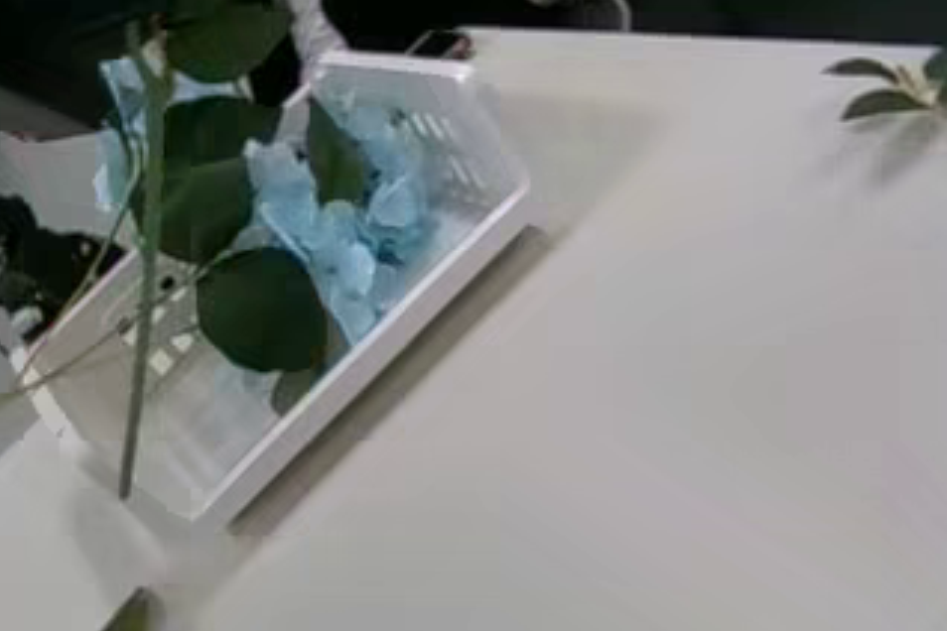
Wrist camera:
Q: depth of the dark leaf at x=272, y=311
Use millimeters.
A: 821 mm from the camera.
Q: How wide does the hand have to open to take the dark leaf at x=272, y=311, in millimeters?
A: Roughly 87 mm.
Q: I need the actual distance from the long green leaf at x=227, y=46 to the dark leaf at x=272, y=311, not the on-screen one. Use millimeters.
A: Just about 409 mm.
